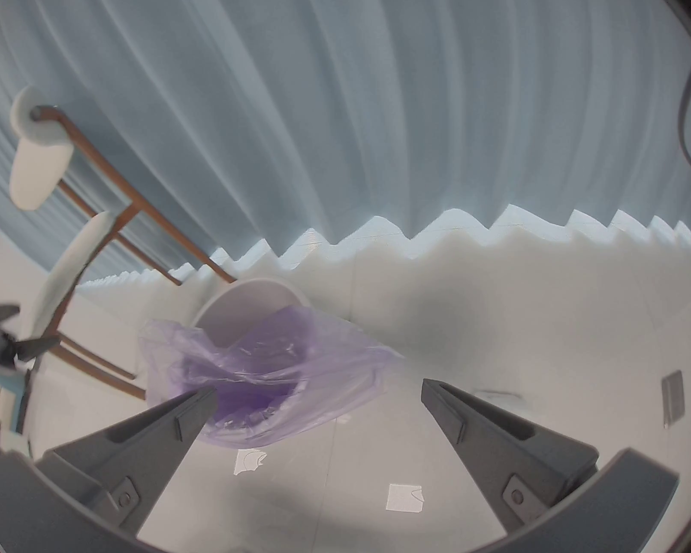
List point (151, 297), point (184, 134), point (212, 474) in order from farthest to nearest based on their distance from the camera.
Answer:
point (151, 297) > point (184, 134) > point (212, 474)

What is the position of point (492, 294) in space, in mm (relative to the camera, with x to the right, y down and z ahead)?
(324, 37, 444)

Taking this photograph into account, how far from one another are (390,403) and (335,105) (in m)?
0.585

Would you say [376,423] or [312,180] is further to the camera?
[312,180]

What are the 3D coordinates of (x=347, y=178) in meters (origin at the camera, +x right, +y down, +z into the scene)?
(0.008, -0.229, 0.496)

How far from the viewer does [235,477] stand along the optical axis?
33.6 cm

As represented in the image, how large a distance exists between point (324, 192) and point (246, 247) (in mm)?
382

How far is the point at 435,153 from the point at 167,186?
0.663m

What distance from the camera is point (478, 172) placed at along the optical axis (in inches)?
17.06

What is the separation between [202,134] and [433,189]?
51.5 cm

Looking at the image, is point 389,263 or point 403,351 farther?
point 389,263

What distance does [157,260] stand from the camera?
73.6cm

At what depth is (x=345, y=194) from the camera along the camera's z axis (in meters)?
0.521

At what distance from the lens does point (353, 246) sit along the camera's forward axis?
63.9 cm

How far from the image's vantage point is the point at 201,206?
549mm

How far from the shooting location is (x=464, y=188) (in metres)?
0.497

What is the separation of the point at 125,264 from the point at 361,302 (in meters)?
1.299

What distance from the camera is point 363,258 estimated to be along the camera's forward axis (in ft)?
1.972

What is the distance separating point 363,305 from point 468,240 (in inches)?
12.68

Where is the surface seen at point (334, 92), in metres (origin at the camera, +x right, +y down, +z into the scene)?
(-0.013, -0.358, 0.358)

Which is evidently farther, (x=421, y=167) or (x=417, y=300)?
(x=417, y=300)

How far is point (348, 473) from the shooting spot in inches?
12.50

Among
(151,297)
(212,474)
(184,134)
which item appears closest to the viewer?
(212,474)
